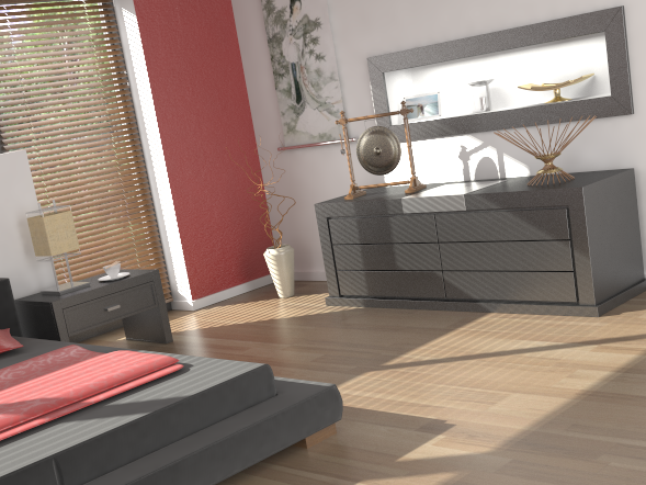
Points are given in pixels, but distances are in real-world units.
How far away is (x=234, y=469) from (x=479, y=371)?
129 centimetres

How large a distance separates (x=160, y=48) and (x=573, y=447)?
13.1 ft

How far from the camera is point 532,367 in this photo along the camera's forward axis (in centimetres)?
398

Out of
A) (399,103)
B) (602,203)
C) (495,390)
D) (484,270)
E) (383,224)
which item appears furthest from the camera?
(399,103)

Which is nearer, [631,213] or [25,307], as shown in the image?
[631,213]

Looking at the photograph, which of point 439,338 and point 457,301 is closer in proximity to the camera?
point 439,338

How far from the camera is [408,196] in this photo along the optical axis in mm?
5221

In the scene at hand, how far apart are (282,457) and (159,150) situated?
318 cm

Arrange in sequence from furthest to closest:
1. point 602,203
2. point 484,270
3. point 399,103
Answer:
1. point 399,103
2. point 484,270
3. point 602,203

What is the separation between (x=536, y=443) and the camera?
317cm

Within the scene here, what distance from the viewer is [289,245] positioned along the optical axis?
243 inches

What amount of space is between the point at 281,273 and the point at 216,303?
1.79 ft

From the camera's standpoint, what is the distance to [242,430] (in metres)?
3.20

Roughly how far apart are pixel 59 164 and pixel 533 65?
2782 millimetres

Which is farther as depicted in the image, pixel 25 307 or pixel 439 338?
pixel 25 307

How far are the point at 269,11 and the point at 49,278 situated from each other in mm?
2246

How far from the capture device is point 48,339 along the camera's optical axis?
504 cm

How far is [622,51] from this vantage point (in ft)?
15.8

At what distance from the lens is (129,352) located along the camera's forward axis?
150 inches

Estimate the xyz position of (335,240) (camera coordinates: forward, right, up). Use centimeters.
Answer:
(562, 7, 1)

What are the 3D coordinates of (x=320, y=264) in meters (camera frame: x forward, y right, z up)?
(6.55, -0.02, -0.15)

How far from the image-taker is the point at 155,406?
10.5 ft

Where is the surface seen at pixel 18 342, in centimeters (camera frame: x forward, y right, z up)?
(442, -141, -46)
